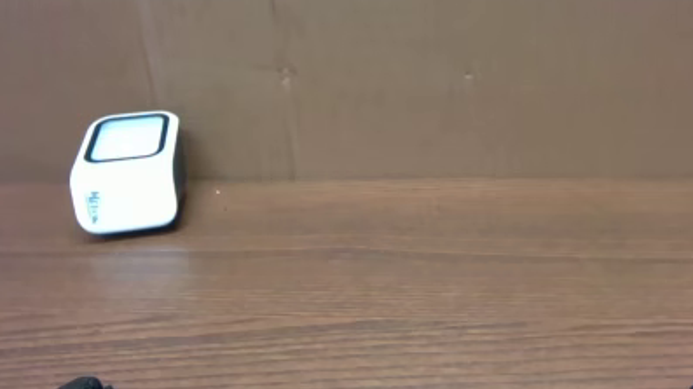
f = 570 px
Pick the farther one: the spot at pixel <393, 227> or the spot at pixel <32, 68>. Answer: The spot at pixel <32, 68>.
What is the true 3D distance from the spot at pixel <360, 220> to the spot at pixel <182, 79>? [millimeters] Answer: 254 mm.
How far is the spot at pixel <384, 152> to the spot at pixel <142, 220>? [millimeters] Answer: 252 mm.
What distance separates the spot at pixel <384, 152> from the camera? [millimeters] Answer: 621 mm.
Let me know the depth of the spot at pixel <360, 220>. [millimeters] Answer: 544 mm.
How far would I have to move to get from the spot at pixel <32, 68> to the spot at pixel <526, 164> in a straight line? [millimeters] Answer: 550 mm.
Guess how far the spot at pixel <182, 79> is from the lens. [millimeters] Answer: 630 mm.
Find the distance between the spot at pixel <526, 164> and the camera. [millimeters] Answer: 596 mm.
